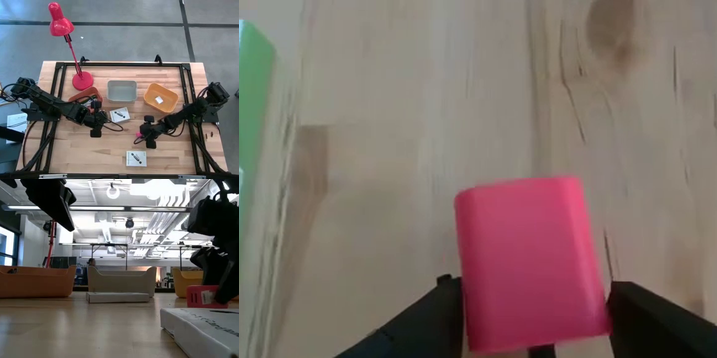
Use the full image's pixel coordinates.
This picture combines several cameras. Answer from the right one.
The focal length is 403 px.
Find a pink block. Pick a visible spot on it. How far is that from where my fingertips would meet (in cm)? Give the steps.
Where the fingertips would meet: pixel (540, 290), depth ~ 10.9 cm
Pink block: pixel (531, 263), depth ~ 9.4 cm
Ahead = object depth - fingertip depth = 9.4 - 10.9 = -1.5 cm
Right of the fingertips ~ -0.4 cm
Down from the fingertips ~ -0.9 cm
Straight-line distance = sqrt(ahead**2 + right**2 + down**2) = sqrt((-1.5)**2 + (-0.4)**2 + (-0.9)**2) = 1.8 cm
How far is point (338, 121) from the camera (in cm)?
13.5
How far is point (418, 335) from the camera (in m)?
0.072
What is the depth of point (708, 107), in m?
0.125
